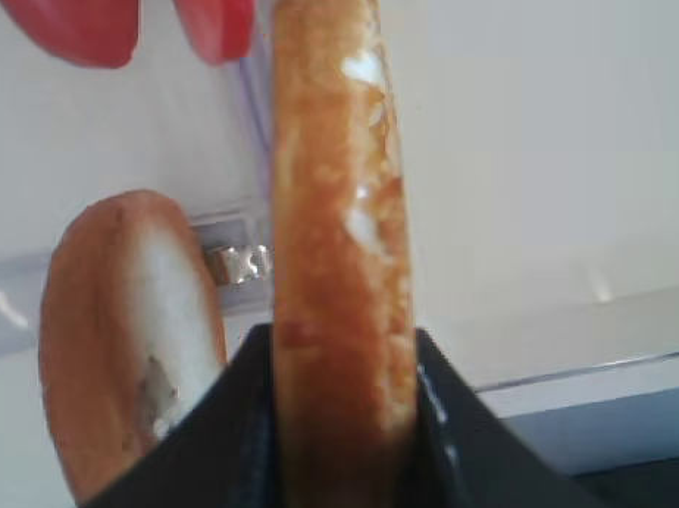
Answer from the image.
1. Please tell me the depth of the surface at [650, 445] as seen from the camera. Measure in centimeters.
About 55.2cm.
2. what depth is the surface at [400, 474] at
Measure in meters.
Approximately 0.089m.
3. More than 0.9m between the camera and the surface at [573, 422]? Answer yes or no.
no
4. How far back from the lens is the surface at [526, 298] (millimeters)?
258mm.
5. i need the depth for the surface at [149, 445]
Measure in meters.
Its depth is about 0.166m.
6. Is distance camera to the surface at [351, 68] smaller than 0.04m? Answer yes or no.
no
